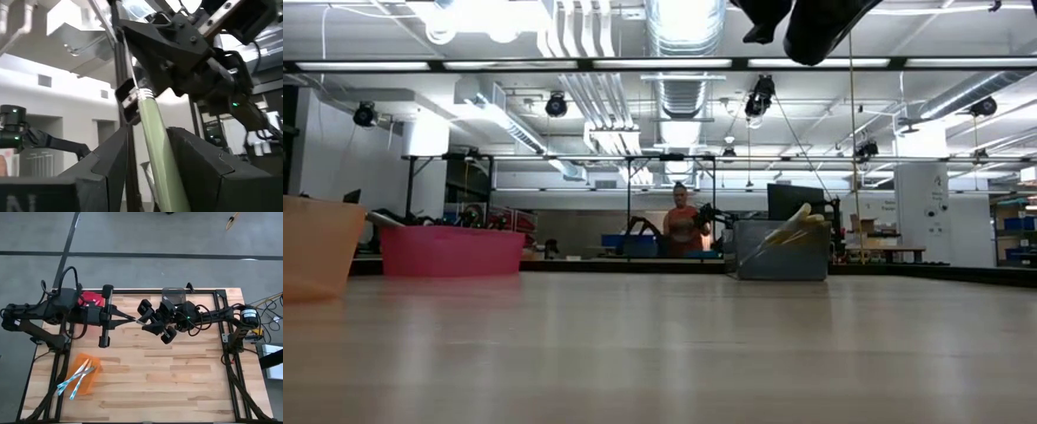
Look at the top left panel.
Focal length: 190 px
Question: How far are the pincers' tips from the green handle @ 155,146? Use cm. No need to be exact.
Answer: 1 centimetre

